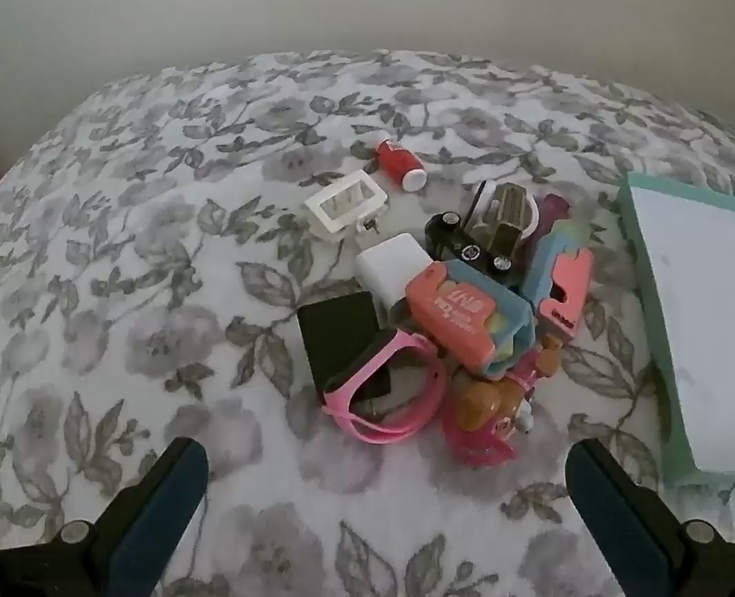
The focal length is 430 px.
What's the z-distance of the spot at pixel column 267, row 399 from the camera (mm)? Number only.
230
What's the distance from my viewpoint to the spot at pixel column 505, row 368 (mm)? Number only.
184
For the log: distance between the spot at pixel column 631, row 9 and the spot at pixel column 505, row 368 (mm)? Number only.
548
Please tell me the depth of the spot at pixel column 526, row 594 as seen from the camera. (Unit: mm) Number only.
153
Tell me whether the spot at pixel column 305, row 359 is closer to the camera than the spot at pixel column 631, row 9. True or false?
True.
